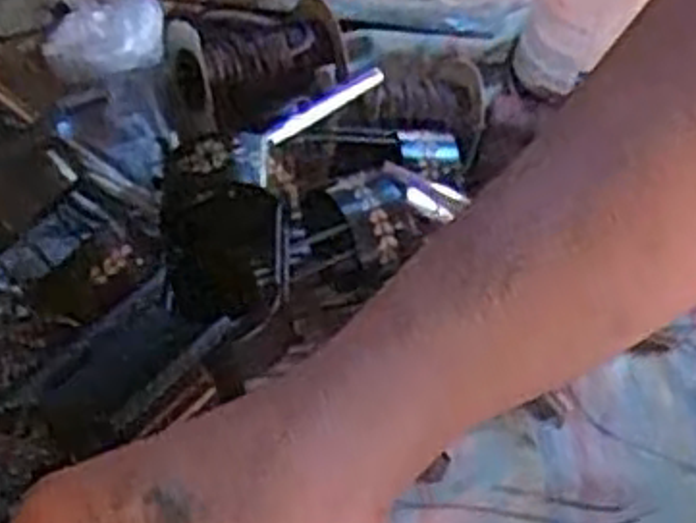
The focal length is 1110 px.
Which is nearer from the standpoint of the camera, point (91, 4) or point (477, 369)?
point (477, 369)

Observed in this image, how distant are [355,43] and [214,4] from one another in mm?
91

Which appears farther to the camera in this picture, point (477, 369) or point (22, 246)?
point (22, 246)

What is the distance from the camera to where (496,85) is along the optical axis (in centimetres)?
74.6

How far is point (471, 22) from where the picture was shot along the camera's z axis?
2.432 ft

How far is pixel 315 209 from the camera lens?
0.58 metres

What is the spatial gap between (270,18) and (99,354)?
258mm

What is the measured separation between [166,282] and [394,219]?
4.73 inches

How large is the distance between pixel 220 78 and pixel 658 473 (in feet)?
1.05

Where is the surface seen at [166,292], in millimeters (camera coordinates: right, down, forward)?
(-89, 15, 538)

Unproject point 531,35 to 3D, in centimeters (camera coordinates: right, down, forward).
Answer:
(11.0, -13.7, 69.7)

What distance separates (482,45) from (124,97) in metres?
0.24

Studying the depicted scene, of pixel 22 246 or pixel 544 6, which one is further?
pixel 544 6

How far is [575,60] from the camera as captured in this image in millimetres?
687

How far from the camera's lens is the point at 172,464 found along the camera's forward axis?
0.26 meters

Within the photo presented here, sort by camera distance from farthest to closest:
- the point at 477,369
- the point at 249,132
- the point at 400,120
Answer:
1. the point at 400,120
2. the point at 249,132
3. the point at 477,369

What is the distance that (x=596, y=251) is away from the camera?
307mm

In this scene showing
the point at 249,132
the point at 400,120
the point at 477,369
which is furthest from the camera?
the point at 400,120

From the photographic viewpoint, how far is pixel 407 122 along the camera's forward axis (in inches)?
25.10

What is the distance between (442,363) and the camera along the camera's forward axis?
28.3 centimetres

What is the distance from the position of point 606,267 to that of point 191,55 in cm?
37.7

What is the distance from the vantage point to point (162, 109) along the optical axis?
0.63m

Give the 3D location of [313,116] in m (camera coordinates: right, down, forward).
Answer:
(-0.019, -0.078, 0.601)
